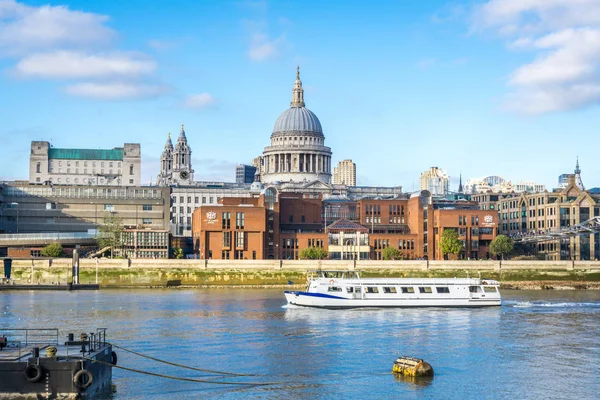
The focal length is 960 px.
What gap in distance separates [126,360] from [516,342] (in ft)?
82.6

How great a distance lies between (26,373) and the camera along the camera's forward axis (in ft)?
129

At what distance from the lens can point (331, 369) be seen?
164ft

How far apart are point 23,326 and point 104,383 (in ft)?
83.8

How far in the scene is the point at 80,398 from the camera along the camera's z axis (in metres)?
40.2

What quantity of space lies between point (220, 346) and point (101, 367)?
15.5 m

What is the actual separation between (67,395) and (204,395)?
20.6ft

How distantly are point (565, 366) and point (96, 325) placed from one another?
111 ft

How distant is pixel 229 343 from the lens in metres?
59.5

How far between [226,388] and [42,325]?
27736mm

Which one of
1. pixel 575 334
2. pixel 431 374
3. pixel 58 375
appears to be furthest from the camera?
pixel 575 334

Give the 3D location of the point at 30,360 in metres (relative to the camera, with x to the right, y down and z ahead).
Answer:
(-11.20, 6.67, 39.81)

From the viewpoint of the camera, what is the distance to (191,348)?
56875 millimetres

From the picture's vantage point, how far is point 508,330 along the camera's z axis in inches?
2699

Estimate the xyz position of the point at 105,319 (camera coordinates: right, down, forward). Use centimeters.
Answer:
(-1491, 916, 7344)

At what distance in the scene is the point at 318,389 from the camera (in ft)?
147

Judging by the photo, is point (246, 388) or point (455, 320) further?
point (455, 320)

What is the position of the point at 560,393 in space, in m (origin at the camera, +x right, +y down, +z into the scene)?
(11.99, 8.91, 44.09)

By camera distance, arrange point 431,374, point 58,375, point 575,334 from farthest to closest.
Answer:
point 575,334 → point 431,374 → point 58,375

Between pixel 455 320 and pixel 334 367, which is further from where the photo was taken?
pixel 455 320

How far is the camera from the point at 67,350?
1686 inches

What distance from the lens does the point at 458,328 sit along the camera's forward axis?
70.2 metres

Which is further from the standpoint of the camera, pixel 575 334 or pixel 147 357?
pixel 575 334
